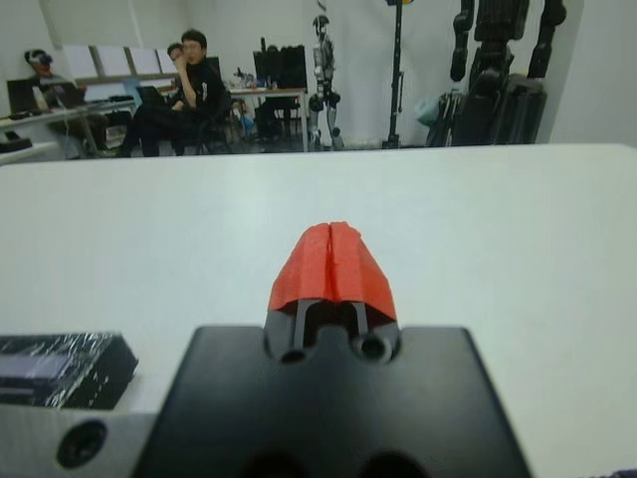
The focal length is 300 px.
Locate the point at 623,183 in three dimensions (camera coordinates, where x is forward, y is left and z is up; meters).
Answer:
(0.392, -0.399, 0.100)

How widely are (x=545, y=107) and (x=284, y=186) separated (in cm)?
224.5

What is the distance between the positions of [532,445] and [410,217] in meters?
0.244

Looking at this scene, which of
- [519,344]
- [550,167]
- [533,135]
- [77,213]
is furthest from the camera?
[533,135]

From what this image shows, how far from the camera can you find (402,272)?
24.3 centimetres

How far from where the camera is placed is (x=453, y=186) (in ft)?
1.352

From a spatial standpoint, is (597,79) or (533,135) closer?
(597,79)

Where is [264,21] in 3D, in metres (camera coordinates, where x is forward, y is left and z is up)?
(2.690, 0.585, 2.158)

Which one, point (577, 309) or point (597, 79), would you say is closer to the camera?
point (577, 309)

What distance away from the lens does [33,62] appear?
2.331m

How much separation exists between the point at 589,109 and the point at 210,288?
2.250 meters

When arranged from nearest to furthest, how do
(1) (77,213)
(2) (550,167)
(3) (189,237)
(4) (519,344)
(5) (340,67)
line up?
(4) (519,344)
(3) (189,237)
(1) (77,213)
(2) (550,167)
(5) (340,67)

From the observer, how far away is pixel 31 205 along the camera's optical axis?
0.440m

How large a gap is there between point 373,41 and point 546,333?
9.115 ft

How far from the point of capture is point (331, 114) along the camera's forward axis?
244.9cm

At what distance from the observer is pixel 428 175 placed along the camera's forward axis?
1.514 feet

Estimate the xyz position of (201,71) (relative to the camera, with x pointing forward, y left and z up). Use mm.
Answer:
(2344, 1006, 1480)

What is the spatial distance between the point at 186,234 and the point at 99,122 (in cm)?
311.8

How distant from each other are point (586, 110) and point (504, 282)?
2117mm

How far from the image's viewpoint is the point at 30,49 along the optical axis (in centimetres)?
235.9

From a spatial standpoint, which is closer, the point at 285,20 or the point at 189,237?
the point at 189,237

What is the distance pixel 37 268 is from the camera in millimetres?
276

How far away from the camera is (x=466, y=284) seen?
0.738 feet
